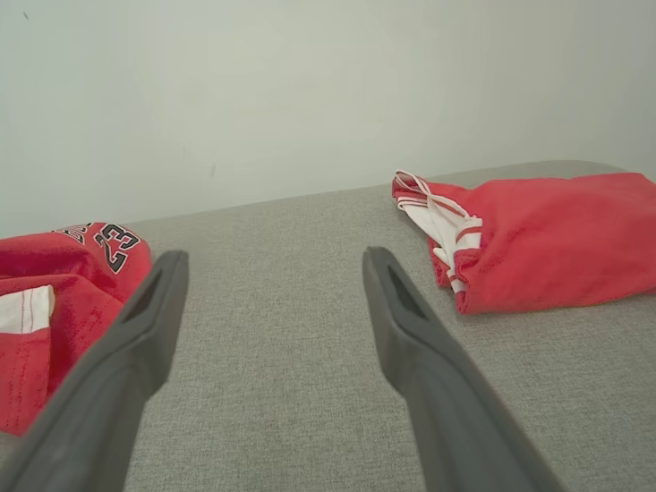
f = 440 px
Q1. dist pixel (x=185, y=179) to pixel (x=533, y=384) (mm)? No need to be exact. Leave out the unit.
A1. 546

Q2. I'd like the distance from the camera to pixel (x=251, y=13). Use mm. No need to be exact. Leave out the unit.
A2. 555

Q3. Say which is more distant from the camera: pixel (x=185, y=179) or pixel (x=578, y=429).
A3. pixel (x=185, y=179)

Q4. Which is the far one, pixel (x=157, y=329) or pixel (x=458, y=195)?
A4. pixel (x=458, y=195)

Q5. Could you estimate how far pixel (x=533, y=384) is from the camera (mm)? No need to be exact. Leave out the unit.
A5. 234

